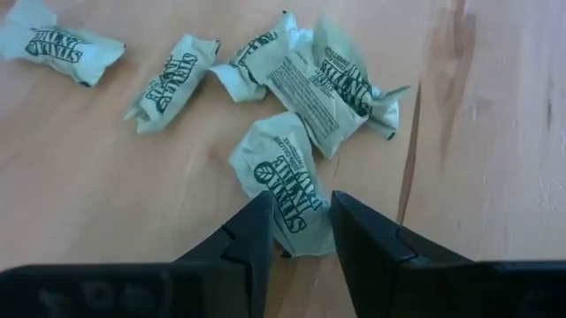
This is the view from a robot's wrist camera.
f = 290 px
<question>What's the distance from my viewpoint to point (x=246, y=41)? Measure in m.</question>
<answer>0.143 metres</answer>
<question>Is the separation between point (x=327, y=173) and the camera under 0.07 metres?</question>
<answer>No</answer>
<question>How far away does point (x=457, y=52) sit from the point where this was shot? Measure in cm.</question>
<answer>13.7 centimetres</answer>
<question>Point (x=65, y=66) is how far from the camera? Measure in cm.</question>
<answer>13.1 centimetres</answer>
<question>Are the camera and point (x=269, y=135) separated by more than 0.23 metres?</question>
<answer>No</answer>
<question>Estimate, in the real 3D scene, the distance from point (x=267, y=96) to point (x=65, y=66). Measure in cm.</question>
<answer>9.4 centimetres</answer>
